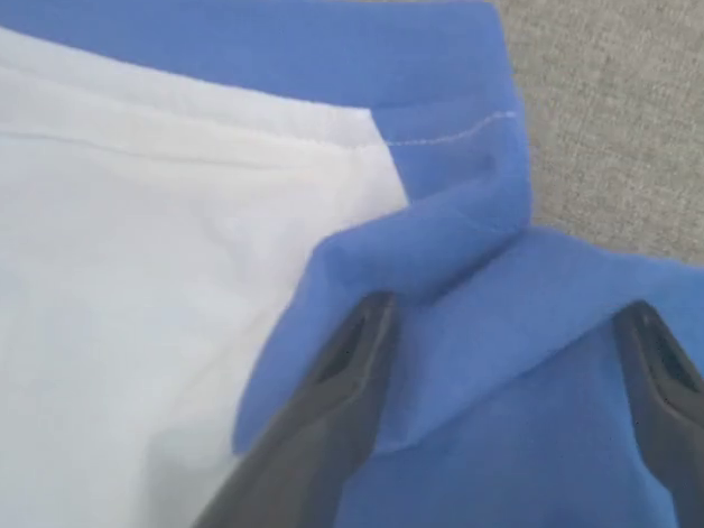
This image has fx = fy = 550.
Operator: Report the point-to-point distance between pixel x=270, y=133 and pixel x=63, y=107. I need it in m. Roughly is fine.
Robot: 0.05
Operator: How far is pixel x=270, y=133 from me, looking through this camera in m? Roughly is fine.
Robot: 0.12
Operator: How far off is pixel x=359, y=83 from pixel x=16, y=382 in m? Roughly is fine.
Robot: 0.09
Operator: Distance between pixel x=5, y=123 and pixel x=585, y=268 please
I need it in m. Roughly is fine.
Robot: 0.12
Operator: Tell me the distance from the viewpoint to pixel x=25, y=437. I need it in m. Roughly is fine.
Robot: 0.11
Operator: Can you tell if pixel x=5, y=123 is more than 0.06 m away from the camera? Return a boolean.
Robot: True
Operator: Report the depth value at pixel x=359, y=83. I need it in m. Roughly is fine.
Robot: 0.11
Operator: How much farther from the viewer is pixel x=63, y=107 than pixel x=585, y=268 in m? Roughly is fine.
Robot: 0.04
